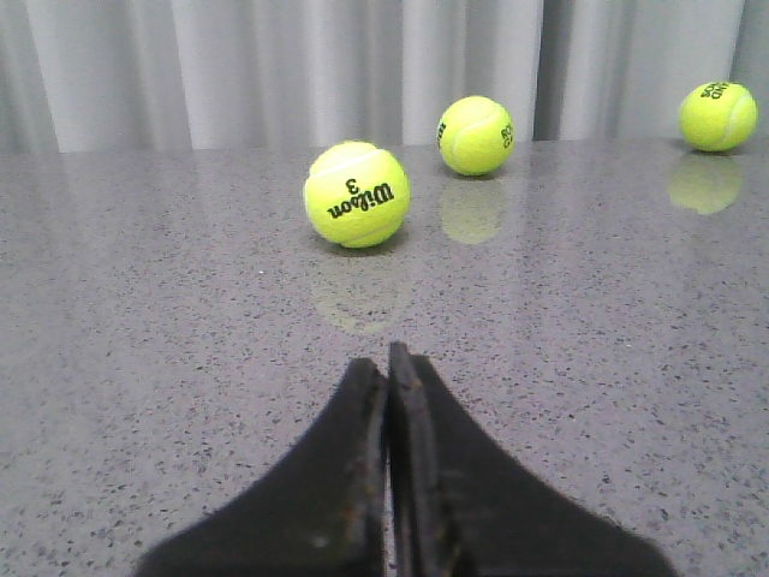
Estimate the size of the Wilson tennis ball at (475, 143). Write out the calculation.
True size ≈ 6.8 cm
Opposite edges: (475, 96), (475, 174)
Size in the image = 174 − 96 = 78 px
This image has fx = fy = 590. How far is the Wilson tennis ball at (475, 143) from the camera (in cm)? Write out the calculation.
Distance = focal length × true size ÷ size in the image = 590 × 6.8 ÷ 78 = 51.4 cm
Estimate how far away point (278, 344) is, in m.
0.291
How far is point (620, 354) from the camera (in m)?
0.273
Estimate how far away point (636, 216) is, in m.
0.433
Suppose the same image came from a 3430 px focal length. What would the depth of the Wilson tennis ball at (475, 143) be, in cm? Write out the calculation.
Distance = focal length × true size ÷ size in the image = 3430 × 6.8 ÷ 78 = 299.0 cm
